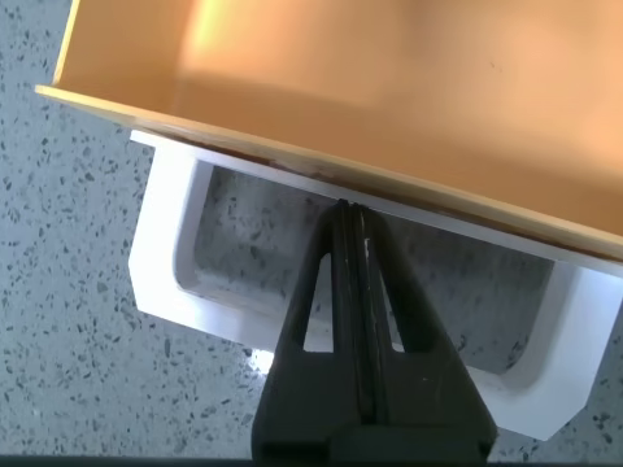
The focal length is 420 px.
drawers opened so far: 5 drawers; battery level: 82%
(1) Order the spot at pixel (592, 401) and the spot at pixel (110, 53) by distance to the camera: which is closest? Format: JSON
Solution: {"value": "spot at pixel (110, 53)"}
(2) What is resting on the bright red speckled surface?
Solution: The speckled surface is grey, not red.
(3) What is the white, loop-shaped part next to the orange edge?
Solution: It is a handle.
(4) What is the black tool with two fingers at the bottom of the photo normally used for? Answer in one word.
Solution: Gripping
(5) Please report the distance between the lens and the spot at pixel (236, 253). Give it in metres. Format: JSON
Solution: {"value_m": 0.174}
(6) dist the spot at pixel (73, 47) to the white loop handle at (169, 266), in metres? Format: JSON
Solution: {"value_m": 0.068}
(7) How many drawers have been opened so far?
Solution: 5 drawers have been opened so far.
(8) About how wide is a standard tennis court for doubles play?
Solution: A doubles tennis court is about 11 metres wide.
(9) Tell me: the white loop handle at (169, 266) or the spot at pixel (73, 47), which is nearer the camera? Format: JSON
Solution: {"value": "spot at pixel (73, 47)"}
